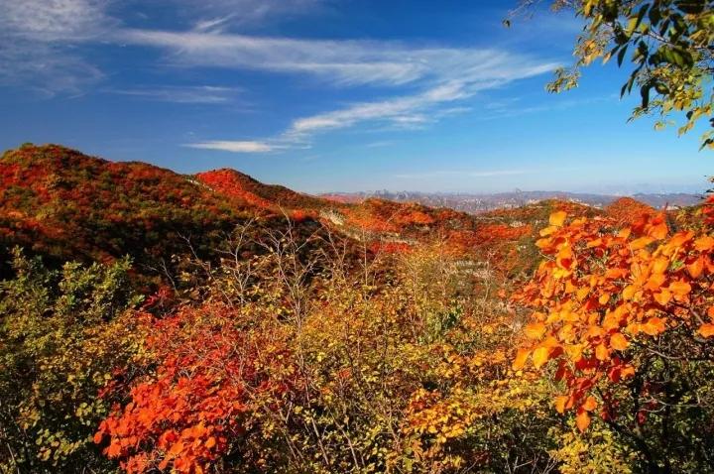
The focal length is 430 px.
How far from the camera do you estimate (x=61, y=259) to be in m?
19.8

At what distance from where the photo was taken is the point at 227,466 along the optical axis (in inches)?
337

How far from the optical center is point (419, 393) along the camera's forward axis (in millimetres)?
7082

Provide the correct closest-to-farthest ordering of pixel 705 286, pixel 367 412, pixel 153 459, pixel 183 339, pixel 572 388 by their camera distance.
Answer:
pixel 572 388 → pixel 705 286 → pixel 153 459 → pixel 367 412 → pixel 183 339

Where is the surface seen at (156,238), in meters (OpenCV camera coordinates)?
(-12.14, 0.09, 26.09)

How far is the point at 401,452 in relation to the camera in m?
7.11

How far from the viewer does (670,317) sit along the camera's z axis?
14.6ft

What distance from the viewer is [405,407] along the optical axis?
311 inches

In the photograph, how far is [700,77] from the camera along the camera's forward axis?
10.7ft

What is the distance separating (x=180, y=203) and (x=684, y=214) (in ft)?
105

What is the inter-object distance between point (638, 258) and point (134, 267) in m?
23.4

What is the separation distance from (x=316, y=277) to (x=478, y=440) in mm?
4820

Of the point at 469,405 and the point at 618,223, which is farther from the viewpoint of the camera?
the point at 469,405

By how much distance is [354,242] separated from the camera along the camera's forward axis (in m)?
34.7

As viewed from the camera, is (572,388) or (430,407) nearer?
(572,388)

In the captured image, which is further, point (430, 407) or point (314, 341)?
point (314, 341)

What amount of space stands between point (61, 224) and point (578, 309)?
2636cm

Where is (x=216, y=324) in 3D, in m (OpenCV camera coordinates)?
(-3.46, 2.16, 10.64)

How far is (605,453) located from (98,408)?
337 inches

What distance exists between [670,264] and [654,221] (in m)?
0.31

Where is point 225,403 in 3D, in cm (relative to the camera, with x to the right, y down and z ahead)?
(-216, 274, 711)

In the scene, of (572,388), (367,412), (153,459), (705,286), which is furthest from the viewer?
(367,412)

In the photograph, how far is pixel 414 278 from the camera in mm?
11969
